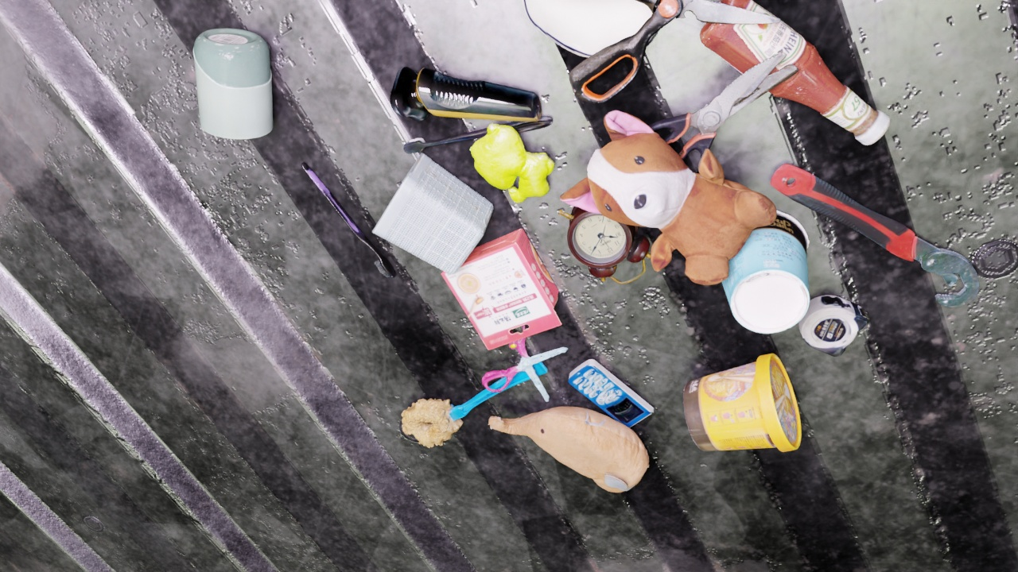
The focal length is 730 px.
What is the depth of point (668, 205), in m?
0.698
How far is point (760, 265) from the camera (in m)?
0.752
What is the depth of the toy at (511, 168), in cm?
84.6
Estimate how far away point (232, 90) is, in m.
0.808
